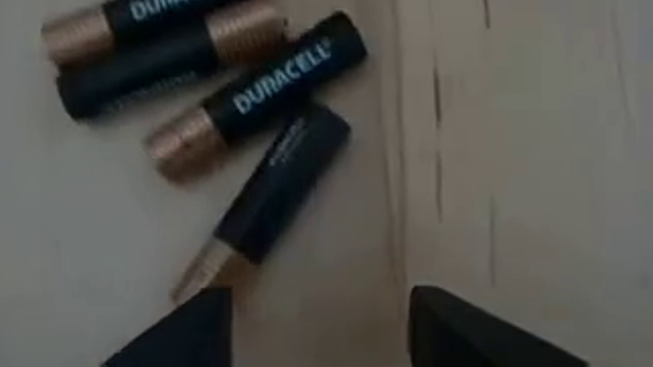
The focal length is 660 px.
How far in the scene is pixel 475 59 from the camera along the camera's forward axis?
12.5 cm

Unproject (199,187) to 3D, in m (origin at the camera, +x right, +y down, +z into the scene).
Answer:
(-0.024, 0.001, 0.123)

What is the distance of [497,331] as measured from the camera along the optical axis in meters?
0.089

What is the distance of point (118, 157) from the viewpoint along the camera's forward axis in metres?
0.124

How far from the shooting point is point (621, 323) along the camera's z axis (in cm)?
11.7

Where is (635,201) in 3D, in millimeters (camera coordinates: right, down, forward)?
(53, 3, 120)

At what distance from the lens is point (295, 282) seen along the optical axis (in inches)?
4.70

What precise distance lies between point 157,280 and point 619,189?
84mm

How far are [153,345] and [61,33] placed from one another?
6.8 centimetres

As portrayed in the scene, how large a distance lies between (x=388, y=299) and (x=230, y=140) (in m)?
0.040

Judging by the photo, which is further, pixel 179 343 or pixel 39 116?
pixel 39 116

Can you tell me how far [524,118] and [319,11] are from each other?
1.68 inches

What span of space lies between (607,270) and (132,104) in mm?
91

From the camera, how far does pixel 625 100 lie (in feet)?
0.404

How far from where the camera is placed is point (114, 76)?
0.118 m

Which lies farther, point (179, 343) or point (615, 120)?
point (615, 120)

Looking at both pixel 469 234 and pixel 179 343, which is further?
pixel 469 234

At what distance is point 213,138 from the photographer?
117mm

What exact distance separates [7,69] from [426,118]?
0.274ft

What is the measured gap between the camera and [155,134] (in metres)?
0.119

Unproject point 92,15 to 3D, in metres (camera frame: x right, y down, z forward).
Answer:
(-0.044, -0.031, 0.120)
